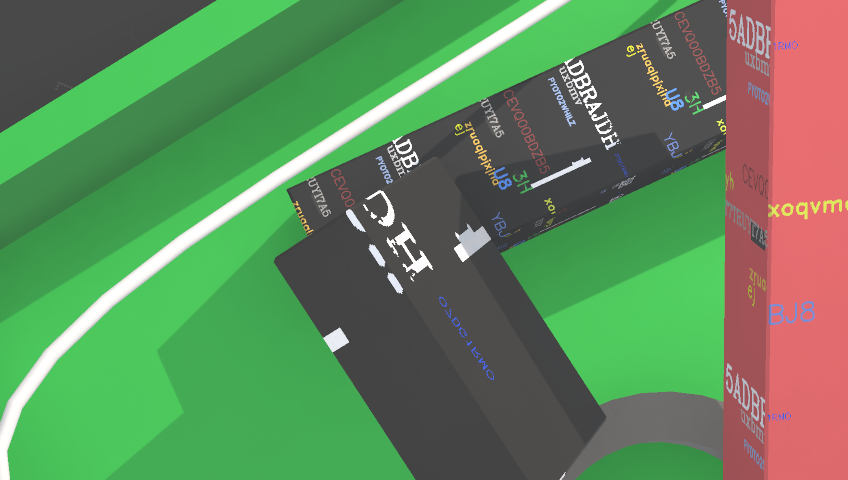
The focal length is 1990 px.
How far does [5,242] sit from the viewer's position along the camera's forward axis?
62.1 centimetres

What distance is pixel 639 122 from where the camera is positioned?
58.4 centimetres

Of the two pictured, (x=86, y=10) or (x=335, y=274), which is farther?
(x=86, y=10)

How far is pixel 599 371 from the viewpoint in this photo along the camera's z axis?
62.1 cm

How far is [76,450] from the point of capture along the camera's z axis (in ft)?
2.028

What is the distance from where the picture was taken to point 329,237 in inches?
20.12

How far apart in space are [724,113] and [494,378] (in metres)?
0.118

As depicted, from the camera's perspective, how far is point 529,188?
1.910 feet

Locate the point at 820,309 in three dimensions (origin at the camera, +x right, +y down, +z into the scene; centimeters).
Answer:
(10.3, 1.8, 51.7)

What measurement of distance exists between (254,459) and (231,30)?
0.457ft

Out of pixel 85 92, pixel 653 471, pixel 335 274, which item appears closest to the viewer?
pixel 335 274

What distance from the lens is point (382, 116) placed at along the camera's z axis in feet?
1.697

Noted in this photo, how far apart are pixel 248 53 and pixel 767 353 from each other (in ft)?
0.579

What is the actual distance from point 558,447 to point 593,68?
0.391ft

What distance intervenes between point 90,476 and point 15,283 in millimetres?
65

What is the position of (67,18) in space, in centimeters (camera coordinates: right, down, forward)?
(-11.4, -7.1, 63.8)

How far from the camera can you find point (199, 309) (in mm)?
623

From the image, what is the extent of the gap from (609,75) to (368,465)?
0.142 metres

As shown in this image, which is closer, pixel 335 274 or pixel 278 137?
pixel 335 274

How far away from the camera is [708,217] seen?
626 millimetres

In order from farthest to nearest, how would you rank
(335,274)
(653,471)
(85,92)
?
1. (653,471)
2. (85,92)
3. (335,274)

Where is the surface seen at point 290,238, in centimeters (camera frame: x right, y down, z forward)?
(-4.2, 0.0, 62.6)
